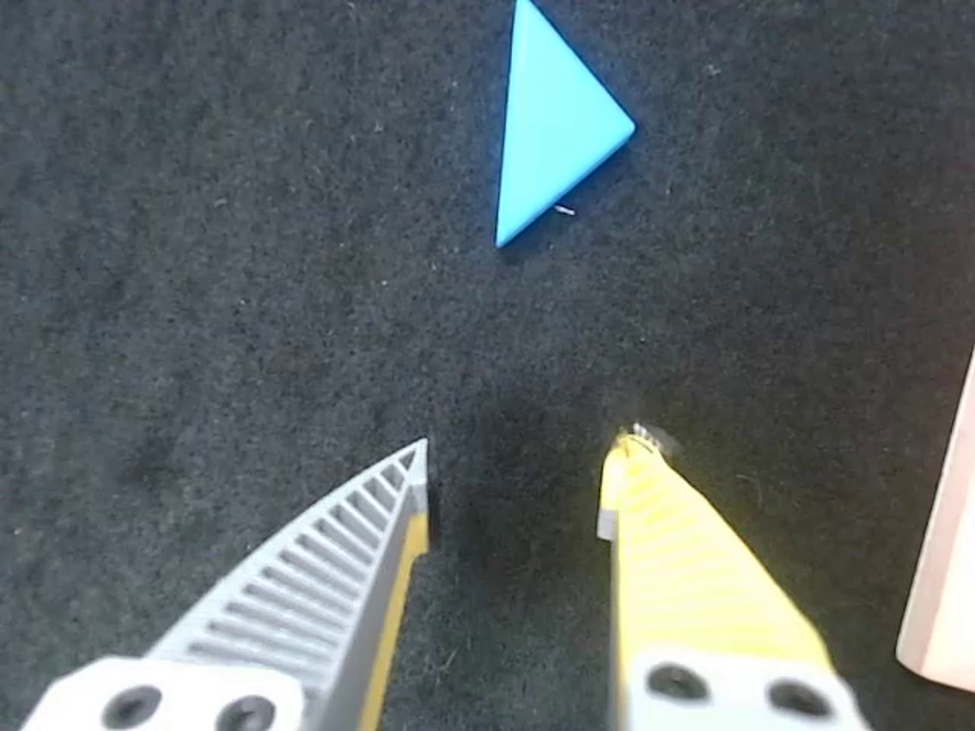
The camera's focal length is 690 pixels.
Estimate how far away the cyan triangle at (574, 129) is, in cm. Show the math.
Physical size: about 2.5 cm
Opposite edges: (505, 123), (632, 134)
Apparent size = sqrt((632 - 505)^2 + (134 - 123)^2) = 127 px
Depth = focal length * physical size / apparent size = 690 * 2.5 / 127 = 13.6 cm
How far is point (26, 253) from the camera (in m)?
0.146
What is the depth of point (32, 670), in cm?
14.6
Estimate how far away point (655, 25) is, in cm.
14.2
